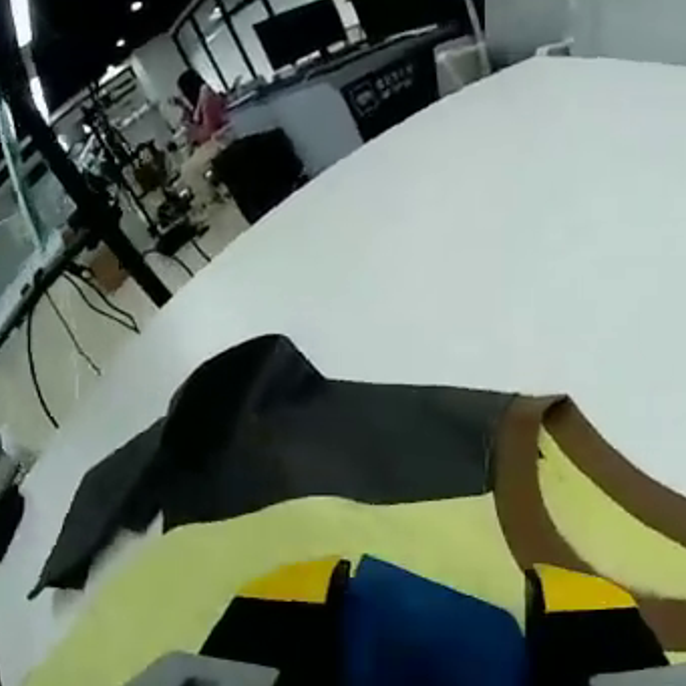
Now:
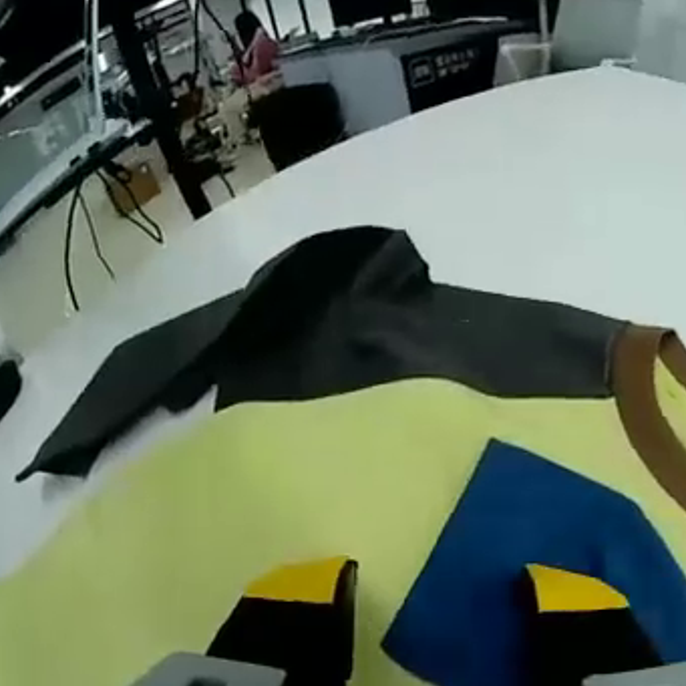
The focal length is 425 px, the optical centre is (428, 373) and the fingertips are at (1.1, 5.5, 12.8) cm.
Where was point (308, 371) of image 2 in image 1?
[223, 492]
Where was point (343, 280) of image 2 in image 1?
[238, 400]
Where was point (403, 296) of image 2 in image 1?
[301, 399]
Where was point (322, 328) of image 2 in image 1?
[230, 448]
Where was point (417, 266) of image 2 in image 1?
[306, 369]
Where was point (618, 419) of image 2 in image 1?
[495, 518]
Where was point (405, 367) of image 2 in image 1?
[293, 485]
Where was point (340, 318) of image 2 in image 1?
[244, 436]
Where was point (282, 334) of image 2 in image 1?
[201, 457]
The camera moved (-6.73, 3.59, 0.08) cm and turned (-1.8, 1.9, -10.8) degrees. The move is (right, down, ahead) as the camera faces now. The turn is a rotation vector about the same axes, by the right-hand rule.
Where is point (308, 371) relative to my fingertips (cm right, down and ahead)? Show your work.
In image 1: (223, 492)
Lens distortion: too large to triangulate
Depth ≈ 19.9 cm
Right of the camera ≈ -5.8 cm
Down from the camera ≈ -0.1 cm
From the fingertips = (right, down, depth) − fingertips = (-5.8, -0.1, 19.9) − (1.1, 5.5, 12.8) = (-6.9, -5.6, 7.1) cm
Would the fingertips close on that exact spot? no
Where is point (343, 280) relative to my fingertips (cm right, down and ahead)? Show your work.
In image 1: (238, 400)
Lens distortion: too large to triangulate
Depth ≈ 21.6 cm
Right of the camera ≈ -4.5 cm
Down from the camera ≈ -4.9 cm
From the fingertips = (right, down, depth) − fingertips = (-4.5, -4.9, 21.6) − (1.1, 5.5, 12.8) = (-5.6, -10.4, 8.8) cm
Would the fingertips close on that exact spot? no
